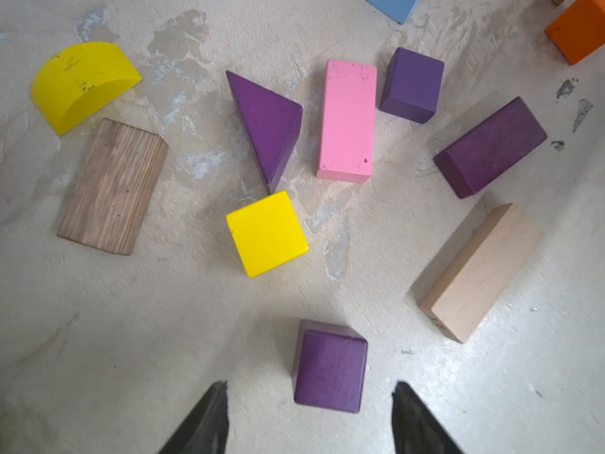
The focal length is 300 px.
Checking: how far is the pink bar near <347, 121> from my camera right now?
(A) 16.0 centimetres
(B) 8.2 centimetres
(A) 16.0 centimetres
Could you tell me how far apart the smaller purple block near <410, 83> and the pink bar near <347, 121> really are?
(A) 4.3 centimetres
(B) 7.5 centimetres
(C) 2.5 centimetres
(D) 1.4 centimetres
(A) 4.3 centimetres
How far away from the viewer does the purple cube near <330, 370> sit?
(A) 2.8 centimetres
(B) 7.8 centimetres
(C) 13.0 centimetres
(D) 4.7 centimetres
(C) 13.0 centimetres
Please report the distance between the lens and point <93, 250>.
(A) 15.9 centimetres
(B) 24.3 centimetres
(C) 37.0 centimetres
(A) 15.9 centimetres
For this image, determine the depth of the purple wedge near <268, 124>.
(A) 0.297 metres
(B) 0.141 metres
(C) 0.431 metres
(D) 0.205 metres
(B) 0.141 metres
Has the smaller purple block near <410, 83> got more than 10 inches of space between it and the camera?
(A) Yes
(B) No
(B) No
